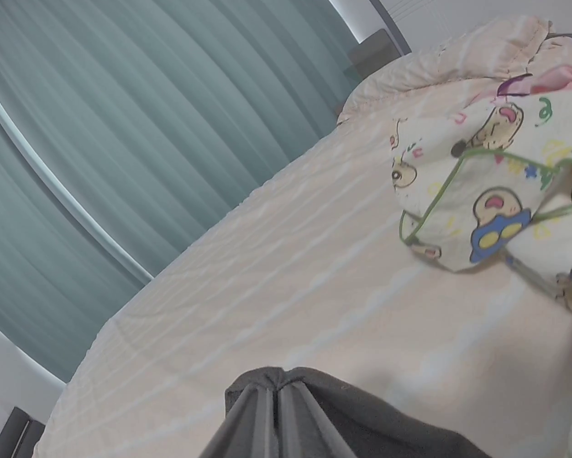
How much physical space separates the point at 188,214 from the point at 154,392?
3.544ft

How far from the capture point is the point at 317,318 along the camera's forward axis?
217 millimetres

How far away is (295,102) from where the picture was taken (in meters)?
1.211

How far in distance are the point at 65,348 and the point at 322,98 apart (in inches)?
97.93

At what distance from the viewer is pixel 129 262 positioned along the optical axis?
120.4 centimetres

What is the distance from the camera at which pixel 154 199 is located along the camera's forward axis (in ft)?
3.827

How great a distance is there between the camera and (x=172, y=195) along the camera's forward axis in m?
1.187

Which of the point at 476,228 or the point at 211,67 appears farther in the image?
the point at 211,67

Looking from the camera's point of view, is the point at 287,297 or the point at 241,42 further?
the point at 241,42

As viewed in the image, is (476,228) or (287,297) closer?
(476,228)

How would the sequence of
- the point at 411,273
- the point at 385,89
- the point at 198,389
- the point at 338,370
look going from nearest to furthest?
1. the point at 338,370
2. the point at 411,273
3. the point at 198,389
4. the point at 385,89

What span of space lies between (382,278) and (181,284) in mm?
549

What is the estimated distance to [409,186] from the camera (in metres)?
0.192

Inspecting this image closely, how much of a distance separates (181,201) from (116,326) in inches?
27.88

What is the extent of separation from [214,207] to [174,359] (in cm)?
102.9

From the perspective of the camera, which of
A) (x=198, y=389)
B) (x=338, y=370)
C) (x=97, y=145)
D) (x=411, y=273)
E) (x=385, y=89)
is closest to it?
(x=338, y=370)

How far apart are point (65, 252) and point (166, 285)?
3.338 feet

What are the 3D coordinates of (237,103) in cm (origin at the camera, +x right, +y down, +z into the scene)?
(-23.9, -64.8, 113.7)

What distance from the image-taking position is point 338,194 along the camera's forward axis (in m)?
0.409

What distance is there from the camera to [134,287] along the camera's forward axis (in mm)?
1263

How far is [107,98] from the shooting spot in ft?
3.107

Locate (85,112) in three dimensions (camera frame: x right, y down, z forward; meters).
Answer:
(-1.020, -0.644, 0.931)

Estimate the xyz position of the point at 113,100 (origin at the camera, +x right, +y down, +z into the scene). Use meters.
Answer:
(-0.854, -0.684, 0.961)
